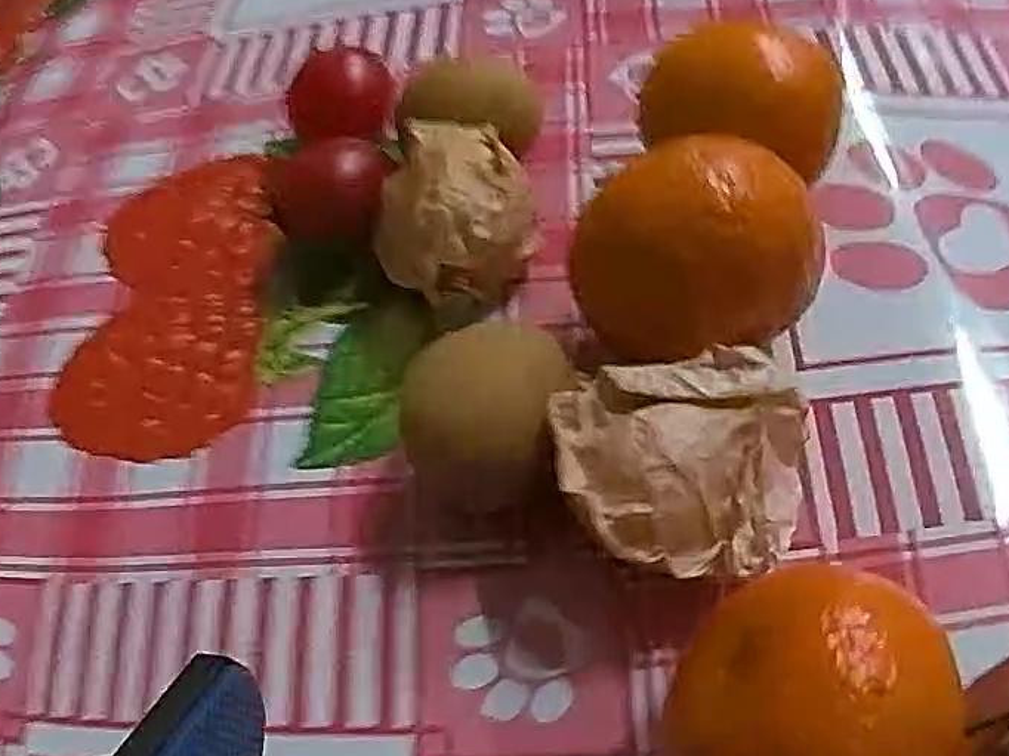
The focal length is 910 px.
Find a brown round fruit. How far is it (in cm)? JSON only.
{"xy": [488, 410], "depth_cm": 11.6}
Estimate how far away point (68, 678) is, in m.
0.117
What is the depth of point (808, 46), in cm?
14.3
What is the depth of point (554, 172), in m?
0.168
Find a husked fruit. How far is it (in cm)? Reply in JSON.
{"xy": [684, 465], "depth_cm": 11.1}
